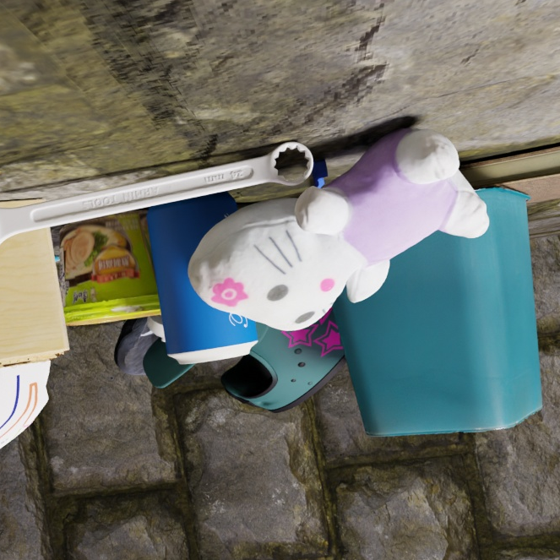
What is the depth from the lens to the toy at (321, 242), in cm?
58.0
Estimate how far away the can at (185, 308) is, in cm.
66.8
